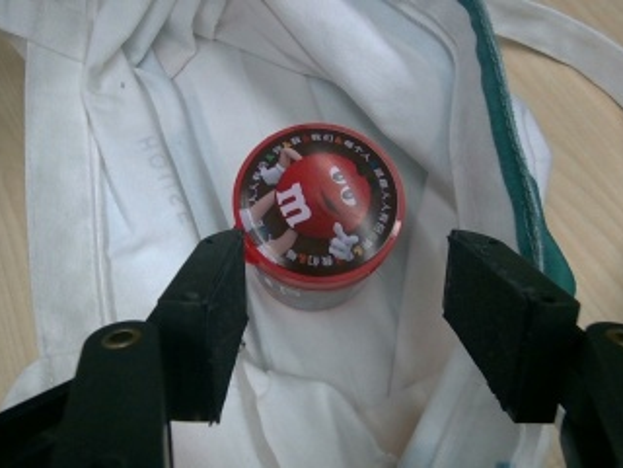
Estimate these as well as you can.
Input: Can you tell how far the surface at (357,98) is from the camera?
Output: 20.6 cm.
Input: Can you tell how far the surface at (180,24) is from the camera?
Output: 25.1 cm.
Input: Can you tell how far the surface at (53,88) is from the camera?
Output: 21.8 cm.
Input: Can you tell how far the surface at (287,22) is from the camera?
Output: 21.2 cm.
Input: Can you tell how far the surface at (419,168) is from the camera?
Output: 23.9 cm.
